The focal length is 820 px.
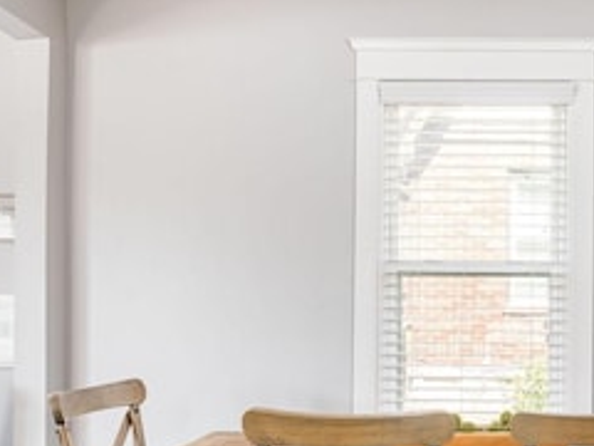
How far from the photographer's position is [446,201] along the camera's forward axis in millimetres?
3368

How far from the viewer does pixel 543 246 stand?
326 cm

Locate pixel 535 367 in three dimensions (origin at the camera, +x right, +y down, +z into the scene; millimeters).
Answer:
(966, 585, 3180)

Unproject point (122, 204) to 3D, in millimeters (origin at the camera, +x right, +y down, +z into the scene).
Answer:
(-690, -57, 3689)

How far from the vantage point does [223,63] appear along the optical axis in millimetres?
3656

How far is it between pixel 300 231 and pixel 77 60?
1182mm

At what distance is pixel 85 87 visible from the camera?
12.5 ft

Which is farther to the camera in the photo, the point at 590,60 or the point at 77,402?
the point at 590,60

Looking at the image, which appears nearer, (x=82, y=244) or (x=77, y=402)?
(x=77, y=402)

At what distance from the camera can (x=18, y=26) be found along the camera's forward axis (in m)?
3.60

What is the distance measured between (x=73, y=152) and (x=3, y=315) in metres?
0.84

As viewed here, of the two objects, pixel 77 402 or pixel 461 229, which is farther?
pixel 461 229

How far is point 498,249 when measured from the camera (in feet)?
10.8

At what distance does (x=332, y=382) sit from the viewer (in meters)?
3.38

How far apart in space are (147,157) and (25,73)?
555mm

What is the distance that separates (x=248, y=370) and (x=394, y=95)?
1.29m

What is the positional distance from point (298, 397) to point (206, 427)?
404 millimetres

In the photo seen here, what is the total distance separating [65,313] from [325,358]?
1098 mm

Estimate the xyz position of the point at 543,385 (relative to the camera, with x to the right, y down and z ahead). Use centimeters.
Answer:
(99, 65, 316)

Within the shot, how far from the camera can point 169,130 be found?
3680 millimetres

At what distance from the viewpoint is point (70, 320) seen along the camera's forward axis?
3.69m
